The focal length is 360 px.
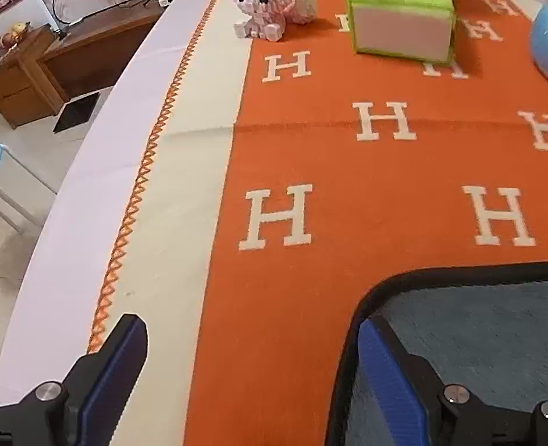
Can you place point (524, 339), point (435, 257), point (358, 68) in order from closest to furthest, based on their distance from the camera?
point (524, 339) < point (435, 257) < point (358, 68)

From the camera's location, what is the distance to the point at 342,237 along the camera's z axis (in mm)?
215

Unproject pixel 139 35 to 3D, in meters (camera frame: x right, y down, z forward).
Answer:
(-0.671, -0.965, 1.556)

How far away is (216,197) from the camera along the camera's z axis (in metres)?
0.250

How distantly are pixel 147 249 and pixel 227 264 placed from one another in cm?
6.1

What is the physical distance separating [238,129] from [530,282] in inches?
9.42

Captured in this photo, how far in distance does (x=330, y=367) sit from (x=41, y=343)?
0.655 feet

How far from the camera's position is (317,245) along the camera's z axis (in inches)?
8.49

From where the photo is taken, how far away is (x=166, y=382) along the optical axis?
183 mm

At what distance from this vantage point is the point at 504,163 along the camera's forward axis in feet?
0.729

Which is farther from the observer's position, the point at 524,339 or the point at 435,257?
the point at 435,257

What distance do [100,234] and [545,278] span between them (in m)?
0.307

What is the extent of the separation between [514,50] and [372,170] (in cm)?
25.7

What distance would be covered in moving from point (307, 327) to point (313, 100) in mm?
188

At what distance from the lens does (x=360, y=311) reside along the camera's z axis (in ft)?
0.562

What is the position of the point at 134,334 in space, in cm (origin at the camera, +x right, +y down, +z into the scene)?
(-4.2, 3.4, 9.9)

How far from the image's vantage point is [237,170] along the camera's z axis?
0.853 feet

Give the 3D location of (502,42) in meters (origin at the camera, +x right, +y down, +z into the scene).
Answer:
(0.261, -0.201, 0.305)

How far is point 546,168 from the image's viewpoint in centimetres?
21.3

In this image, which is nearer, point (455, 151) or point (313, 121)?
point (455, 151)

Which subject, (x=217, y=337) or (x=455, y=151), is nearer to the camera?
(x=217, y=337)

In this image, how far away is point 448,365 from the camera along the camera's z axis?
0.499 ft

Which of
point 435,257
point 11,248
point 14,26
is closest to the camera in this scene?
point 435,257
